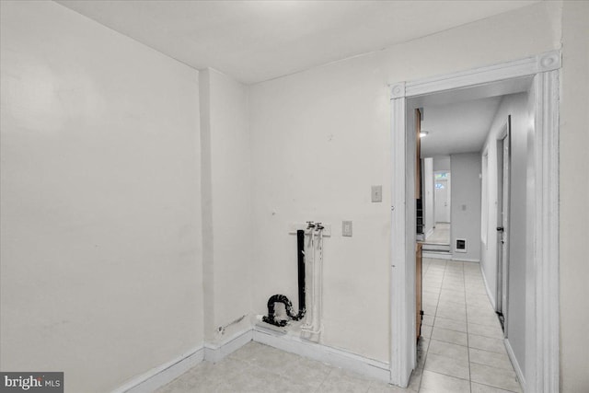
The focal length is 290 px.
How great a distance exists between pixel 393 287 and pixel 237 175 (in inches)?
65.2

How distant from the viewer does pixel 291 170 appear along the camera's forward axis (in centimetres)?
262

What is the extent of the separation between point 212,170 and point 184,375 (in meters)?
1.64

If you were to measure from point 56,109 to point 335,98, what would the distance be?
186 cm

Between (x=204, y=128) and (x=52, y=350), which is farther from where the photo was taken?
(x=204, y=128)

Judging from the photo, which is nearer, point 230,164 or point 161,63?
point 161,63

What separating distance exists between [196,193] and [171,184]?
0.25 metres

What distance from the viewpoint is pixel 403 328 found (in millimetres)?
2064

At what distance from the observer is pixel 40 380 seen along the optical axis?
1542mm

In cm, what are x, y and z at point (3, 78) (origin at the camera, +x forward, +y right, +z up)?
(142, -145, 59)

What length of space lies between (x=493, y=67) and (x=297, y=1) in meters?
1.26

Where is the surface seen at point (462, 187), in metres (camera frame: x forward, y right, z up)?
(6.59, 3.87, 0.21)

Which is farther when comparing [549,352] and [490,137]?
[490,137]

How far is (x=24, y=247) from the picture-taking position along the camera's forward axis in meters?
1.49

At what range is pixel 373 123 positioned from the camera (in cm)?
219

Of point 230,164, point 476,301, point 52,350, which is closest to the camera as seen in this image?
point 52,350

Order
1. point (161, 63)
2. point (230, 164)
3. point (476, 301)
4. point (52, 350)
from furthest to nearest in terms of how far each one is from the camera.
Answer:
point (476, 301) > point (230, 164) > point (161, 63) > point (52, 350)

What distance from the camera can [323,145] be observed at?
2428 millimetres

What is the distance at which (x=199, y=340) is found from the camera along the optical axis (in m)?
2.45

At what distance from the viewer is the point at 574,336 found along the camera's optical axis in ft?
5.12

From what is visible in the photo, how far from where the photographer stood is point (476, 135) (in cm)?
488

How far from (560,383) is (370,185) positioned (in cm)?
156

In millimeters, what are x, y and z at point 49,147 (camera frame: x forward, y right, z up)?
(1589, -1363, 271)
